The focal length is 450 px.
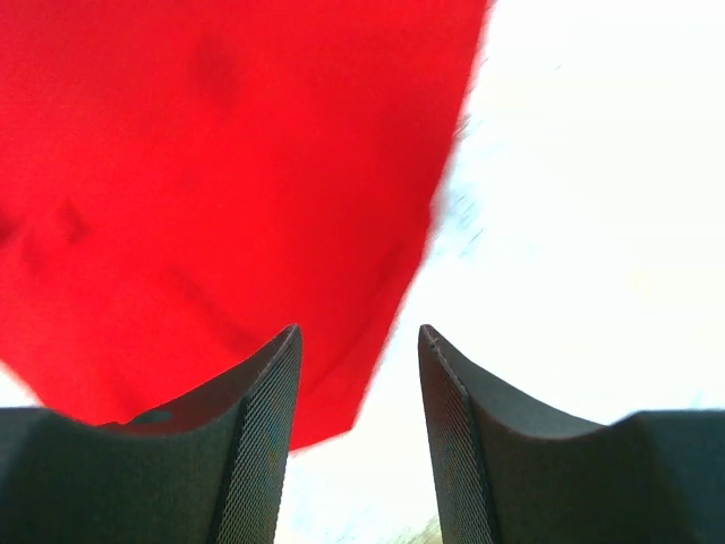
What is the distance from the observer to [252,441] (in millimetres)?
83

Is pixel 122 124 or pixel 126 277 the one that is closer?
pixel 122 124

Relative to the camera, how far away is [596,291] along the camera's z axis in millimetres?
248

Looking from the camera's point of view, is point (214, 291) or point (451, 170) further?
point (214, 291)

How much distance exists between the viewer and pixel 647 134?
0.223 metres

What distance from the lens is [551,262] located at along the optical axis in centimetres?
24.7

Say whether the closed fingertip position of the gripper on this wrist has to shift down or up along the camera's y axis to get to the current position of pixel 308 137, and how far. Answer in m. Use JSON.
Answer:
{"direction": "up", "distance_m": 0.097}

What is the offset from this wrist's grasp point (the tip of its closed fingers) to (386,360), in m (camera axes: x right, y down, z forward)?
(0.016, 0.033, 0.130)

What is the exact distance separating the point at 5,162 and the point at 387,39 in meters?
0.255

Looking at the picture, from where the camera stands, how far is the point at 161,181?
0.271 m

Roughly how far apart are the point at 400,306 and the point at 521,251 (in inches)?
3.00

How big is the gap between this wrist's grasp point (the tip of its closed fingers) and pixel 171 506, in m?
0.096

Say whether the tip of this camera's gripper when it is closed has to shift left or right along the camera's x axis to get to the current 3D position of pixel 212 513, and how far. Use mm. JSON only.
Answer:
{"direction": "left", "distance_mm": 21}

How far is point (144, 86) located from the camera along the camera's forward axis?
25.7 cm

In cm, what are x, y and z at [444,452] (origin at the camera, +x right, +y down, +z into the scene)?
(1.8, 3.9, 9.9)

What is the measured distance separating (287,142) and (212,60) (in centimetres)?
6.1

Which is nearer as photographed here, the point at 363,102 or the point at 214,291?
the point at 363,102

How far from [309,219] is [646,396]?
22.3cm

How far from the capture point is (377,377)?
0.284 meters

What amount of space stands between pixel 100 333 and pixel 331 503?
0.203 meters

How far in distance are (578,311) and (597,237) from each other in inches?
1.69

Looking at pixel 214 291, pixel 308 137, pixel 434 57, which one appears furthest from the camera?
pixel 214 291

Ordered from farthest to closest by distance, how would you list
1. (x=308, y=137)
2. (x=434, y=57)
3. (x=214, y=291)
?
(x=214, y=291)
(x=308, y=137)
(x=434, y=57)

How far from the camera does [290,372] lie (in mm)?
122

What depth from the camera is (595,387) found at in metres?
0.262

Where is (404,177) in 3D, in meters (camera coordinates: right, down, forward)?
(0.023, -0.055, 0.247)

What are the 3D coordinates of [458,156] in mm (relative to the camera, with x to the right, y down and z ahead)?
(52, -65, 241)
